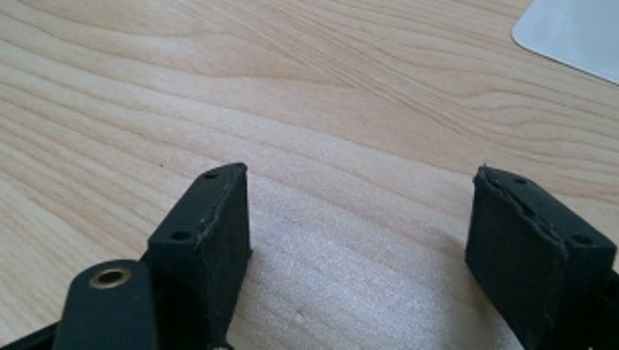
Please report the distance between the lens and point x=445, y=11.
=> About 0.169 metres
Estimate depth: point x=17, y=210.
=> About 0.116 metres
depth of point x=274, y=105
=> About 0.138 metres
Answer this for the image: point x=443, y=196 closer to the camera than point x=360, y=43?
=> Yep
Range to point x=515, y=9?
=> About 0.170 metres
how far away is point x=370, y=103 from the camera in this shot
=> About 0.138 metres
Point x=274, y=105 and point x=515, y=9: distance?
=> About 0.107 metres
